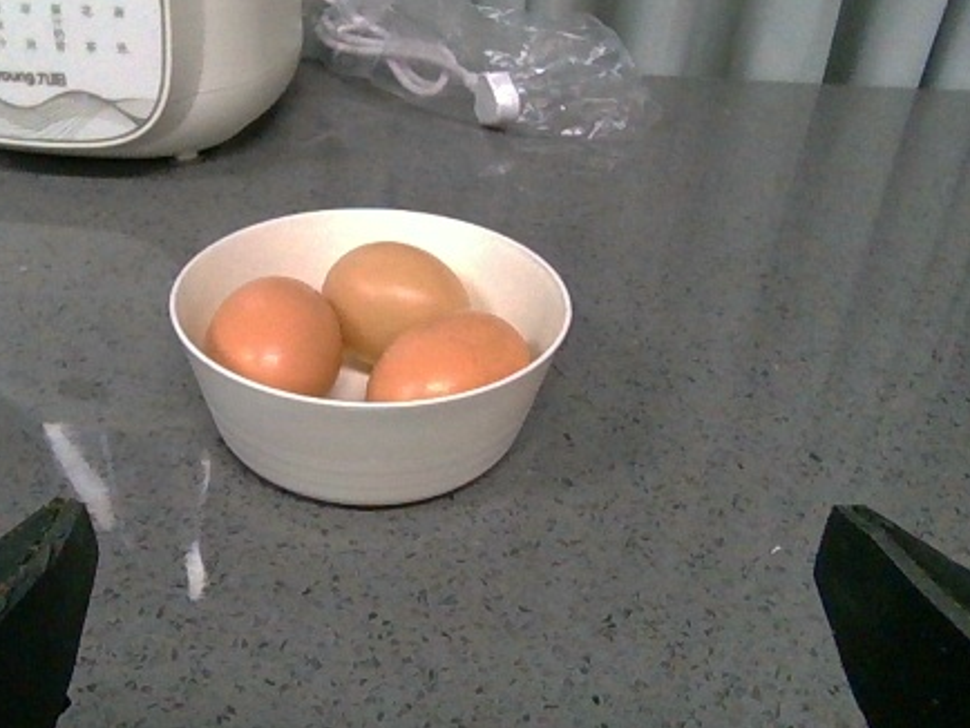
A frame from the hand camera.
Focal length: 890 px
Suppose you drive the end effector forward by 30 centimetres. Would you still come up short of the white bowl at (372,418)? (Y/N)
N
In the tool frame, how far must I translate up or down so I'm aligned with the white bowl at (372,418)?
6.2 centimetres down
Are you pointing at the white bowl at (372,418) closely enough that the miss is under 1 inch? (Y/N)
N
